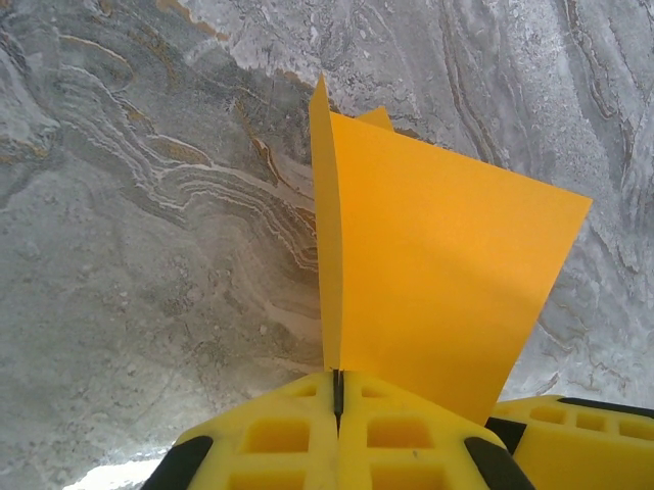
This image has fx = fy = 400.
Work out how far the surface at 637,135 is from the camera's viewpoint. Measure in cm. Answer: around 27.8 centimetres
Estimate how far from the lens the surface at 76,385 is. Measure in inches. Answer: around 3.8 inches
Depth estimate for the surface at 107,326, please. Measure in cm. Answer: around 10.0 centimetres
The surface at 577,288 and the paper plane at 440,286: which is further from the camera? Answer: the surface at 577,288
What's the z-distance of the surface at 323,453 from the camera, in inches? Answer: around 2.3 inches
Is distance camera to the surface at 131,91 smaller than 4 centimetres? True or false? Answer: false
